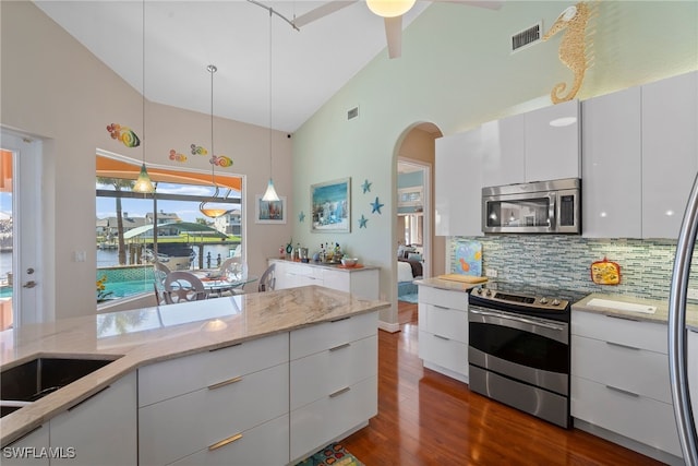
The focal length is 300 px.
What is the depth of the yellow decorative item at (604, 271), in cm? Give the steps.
Edge pixels: (590, 271), (621, 271)
Physical size ≈ 24.4 cm
Size in pixels = 621 - 590 = 31 px
Depth = focal length · physical size / size in pixels = 300 · 24.4 / 31 = 236.1 cm
